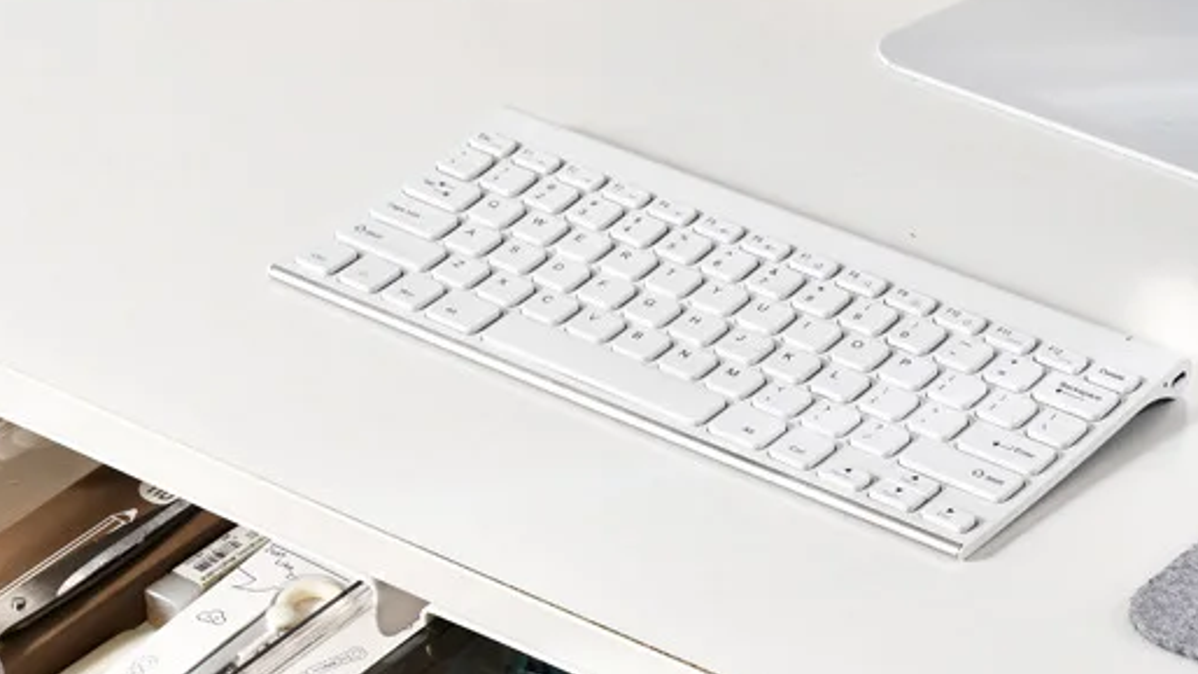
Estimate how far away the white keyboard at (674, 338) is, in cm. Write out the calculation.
Endpoints: (274, 270), (1182, 384)
Physical span ≈ 31.6 cm
Apparent span = √((1182 - 274)² + (384 - 270)²) = 915 px
Focal length ≈ 5880 px
Depth = focal length × physical span / apparent span = 5880 × 31.6 / 915 = 203.1 cm
